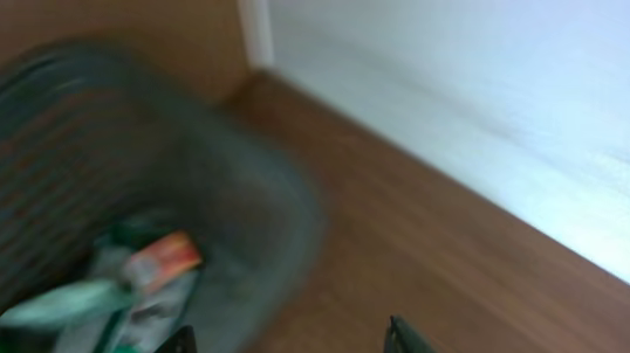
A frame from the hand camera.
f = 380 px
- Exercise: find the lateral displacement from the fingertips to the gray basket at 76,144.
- left 205 millimetres
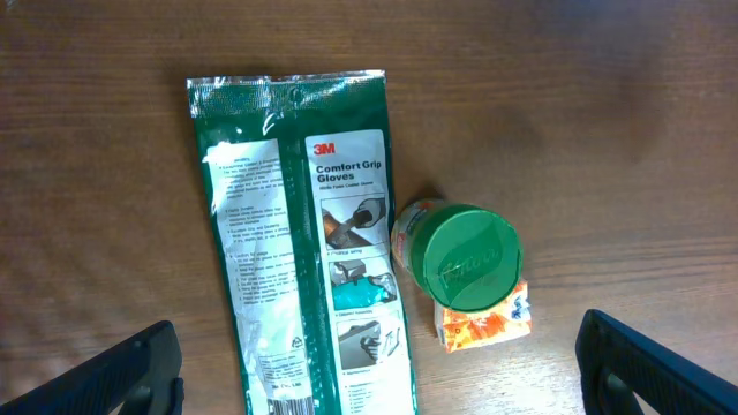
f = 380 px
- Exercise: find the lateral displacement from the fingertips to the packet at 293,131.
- left 55 millimetres
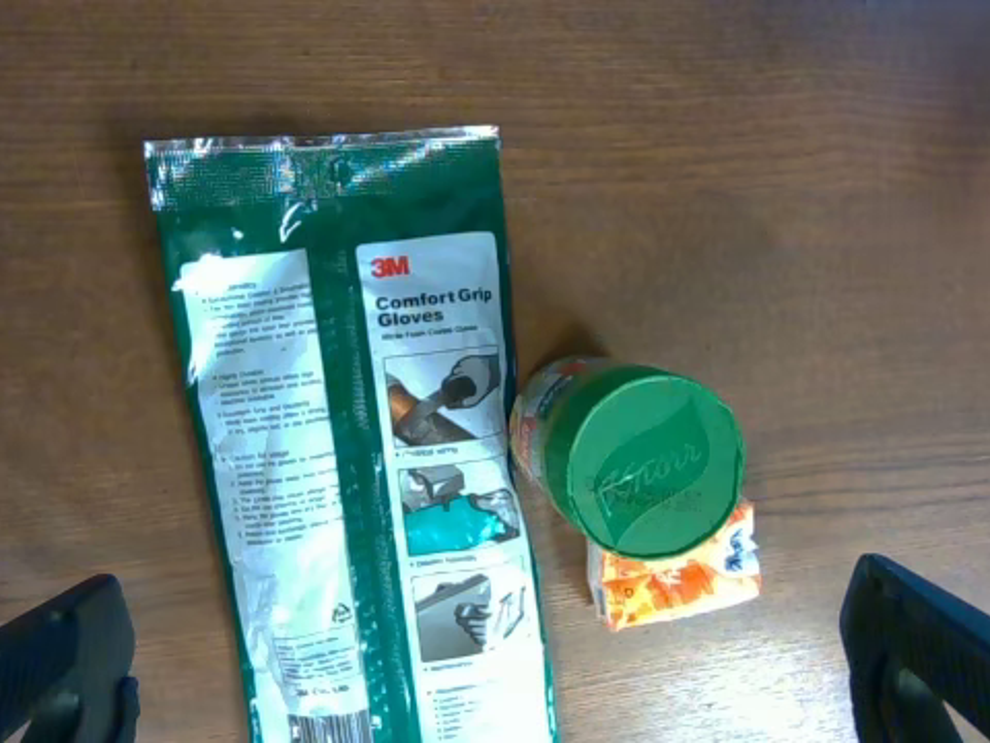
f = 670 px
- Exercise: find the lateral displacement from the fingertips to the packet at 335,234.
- left 55 millimetres
